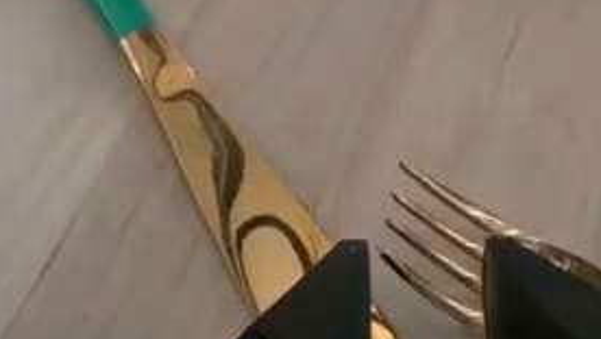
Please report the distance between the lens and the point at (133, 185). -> roughly 0.138 meters
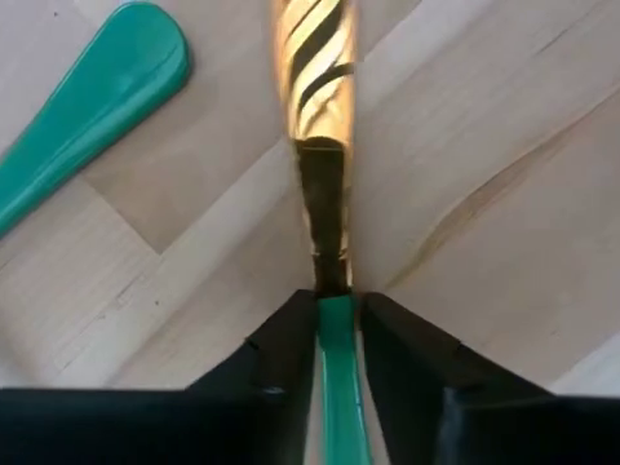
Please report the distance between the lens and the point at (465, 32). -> roughly 0.095 meters
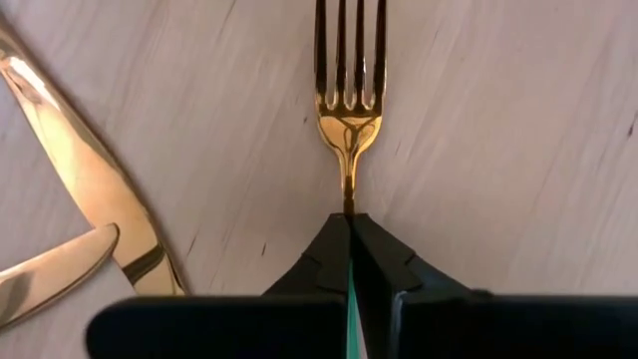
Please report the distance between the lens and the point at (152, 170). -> roughly 0.112 meters
